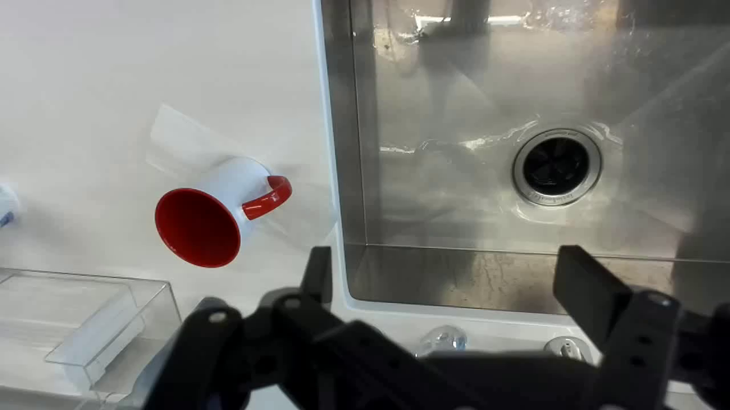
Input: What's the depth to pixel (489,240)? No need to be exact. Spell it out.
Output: Six hundred eighty-two millimetres
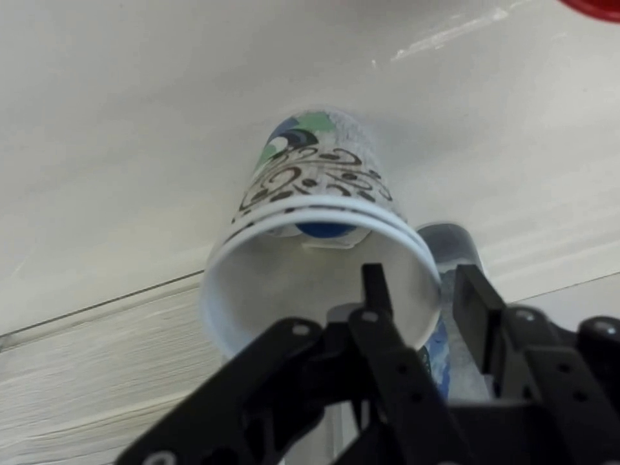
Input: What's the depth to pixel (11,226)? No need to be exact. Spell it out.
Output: Three hundred five millimetres
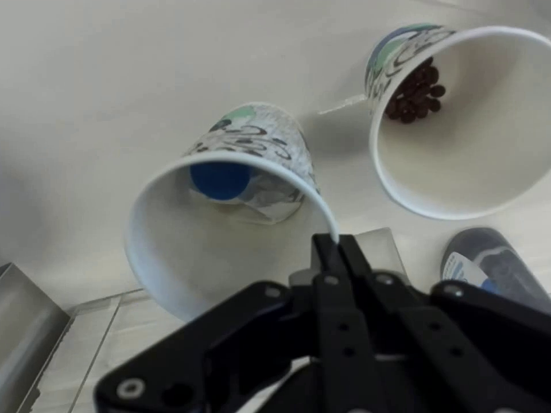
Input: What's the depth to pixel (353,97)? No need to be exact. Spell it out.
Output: Two hundred ninety-five millimetres
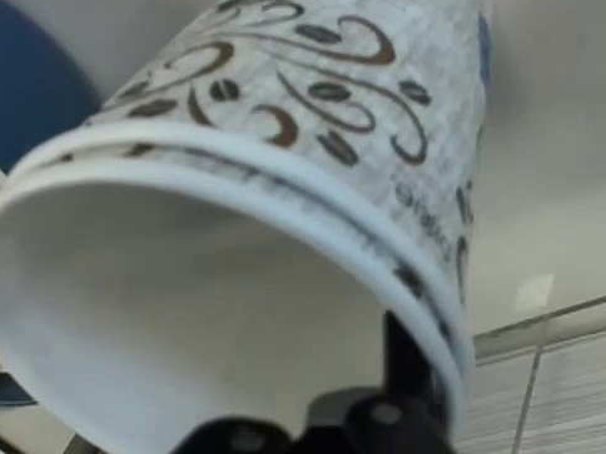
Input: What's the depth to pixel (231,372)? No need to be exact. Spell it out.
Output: One hundred ninety-four millimetres
